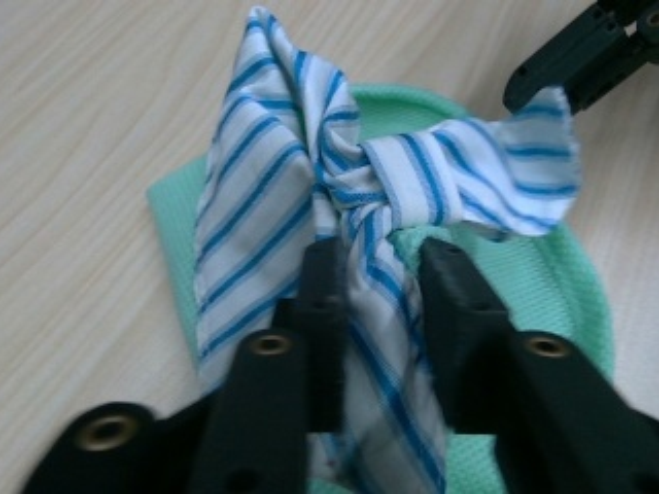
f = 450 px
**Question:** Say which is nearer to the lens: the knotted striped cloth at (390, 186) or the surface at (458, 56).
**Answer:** The knotted striped cloth at (390, 186).

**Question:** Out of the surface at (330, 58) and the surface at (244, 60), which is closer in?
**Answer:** The surface at (244, 60).

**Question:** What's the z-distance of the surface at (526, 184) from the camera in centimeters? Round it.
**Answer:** 10 centimeters.

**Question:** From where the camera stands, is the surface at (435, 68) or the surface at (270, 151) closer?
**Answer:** The surface at (270, 151).

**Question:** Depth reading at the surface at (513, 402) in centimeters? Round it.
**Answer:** 7 centimeters.

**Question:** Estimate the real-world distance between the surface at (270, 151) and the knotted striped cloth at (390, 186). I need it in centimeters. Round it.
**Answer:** 4 centimeters.

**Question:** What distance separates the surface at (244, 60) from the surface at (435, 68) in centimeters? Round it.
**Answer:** 12 centimeters.

